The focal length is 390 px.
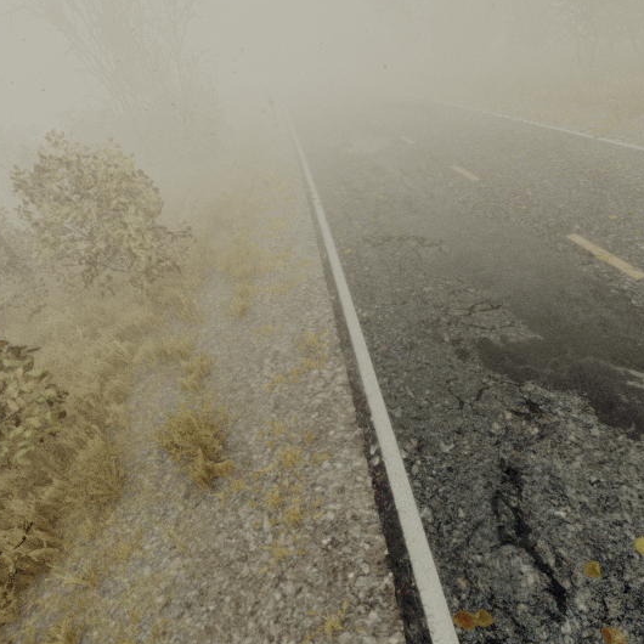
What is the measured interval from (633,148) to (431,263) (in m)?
6.47

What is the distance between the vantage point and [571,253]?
19.0 ft

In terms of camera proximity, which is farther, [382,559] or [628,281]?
[628,281]

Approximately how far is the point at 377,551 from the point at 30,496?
386 centimetres

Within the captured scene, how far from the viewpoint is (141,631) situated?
3.00 metres

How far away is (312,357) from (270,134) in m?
22.1

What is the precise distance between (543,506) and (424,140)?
42.3ft

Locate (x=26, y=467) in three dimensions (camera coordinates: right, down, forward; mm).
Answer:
(-3545, 1746, 4522)

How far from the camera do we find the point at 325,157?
48.7ft

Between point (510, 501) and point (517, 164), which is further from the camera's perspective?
point (517, 164)

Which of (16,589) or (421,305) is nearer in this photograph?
(16,589)

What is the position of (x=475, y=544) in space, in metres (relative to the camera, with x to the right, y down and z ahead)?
(1.17, 1.70, 2.89)

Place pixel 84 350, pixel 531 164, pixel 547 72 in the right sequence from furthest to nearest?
pixel 547 72, pixel 531 164, pixel 84 350

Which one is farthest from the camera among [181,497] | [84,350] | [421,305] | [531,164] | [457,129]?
[457,129]

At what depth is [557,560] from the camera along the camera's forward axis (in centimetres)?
267

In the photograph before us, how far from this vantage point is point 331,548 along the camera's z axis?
10.6 feet

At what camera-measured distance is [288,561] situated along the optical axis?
3.23 metres

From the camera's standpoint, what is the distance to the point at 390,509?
331cm

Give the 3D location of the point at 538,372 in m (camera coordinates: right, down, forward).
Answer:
(2.28, 0.54, 4.09)

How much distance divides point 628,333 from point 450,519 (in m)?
2.95

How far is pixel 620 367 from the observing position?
390 centimetres

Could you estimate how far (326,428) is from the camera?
434 cm

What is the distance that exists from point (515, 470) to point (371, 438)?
135cm
